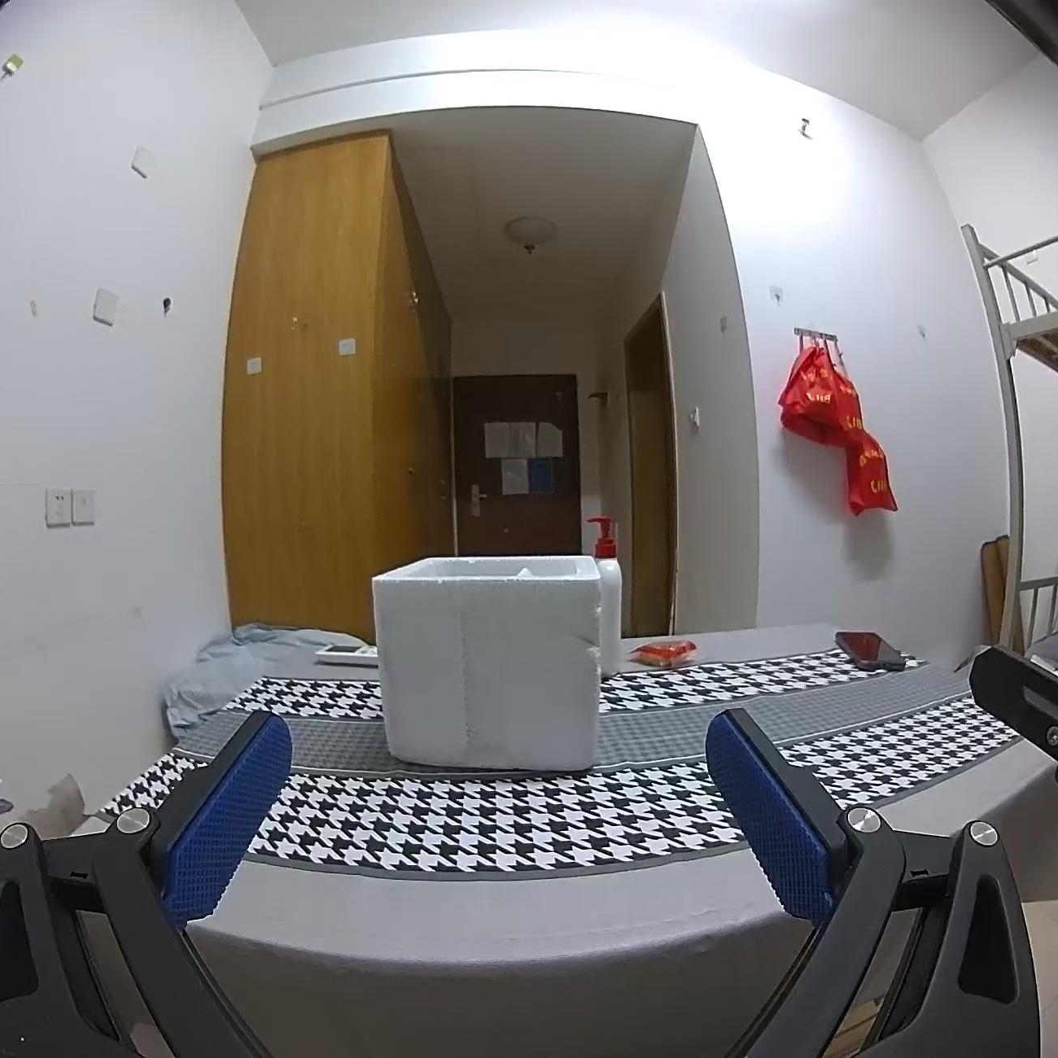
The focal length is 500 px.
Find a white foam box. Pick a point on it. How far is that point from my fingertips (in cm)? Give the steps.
Where the fingertips would meet: at (495, 697), depth ~ 13.1 cm
White foam box: at (490, 664), depth ~ 38.0 cm
Forward = object depth - fingertip depth = 38.0 - 13.1 = 24.9 cm
Right of the fingertips ~ -0.5 cm
Down from the fingertips ~ 4.0 cm
Distance = sqrt(forward**2 + right**2 + down**2) = sqrt(24.9**2 + (-0.5)**2 + 4.0**2) = 25.2 cm
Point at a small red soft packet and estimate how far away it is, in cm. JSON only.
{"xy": [665, 652], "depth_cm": 63.3}
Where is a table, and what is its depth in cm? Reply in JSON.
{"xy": [494, 920], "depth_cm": 22.1}
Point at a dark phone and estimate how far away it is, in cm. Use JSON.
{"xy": [870, 649], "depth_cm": 56.5}
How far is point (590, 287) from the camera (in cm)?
324.9
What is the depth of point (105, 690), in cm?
95.4
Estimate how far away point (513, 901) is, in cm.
23.7
